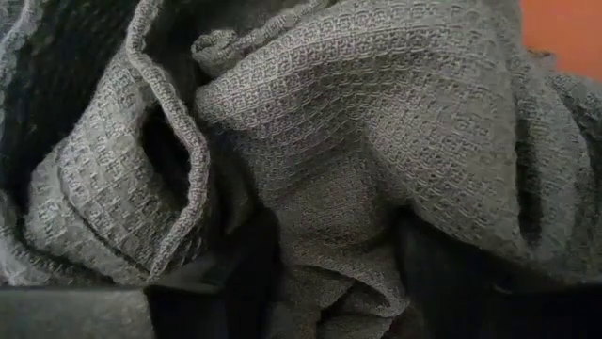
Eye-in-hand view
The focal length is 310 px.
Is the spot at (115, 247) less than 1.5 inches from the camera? no
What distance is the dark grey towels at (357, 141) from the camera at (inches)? 3.2 inches
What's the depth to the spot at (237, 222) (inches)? 3.4 inches
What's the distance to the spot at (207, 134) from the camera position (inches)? 3.0 inches
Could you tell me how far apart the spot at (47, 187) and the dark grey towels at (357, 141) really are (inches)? 2.9 inches
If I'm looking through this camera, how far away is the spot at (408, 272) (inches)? 3.5 inches
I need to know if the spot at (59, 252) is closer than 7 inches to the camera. yes
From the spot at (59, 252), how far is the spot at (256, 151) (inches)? 2.0 inches
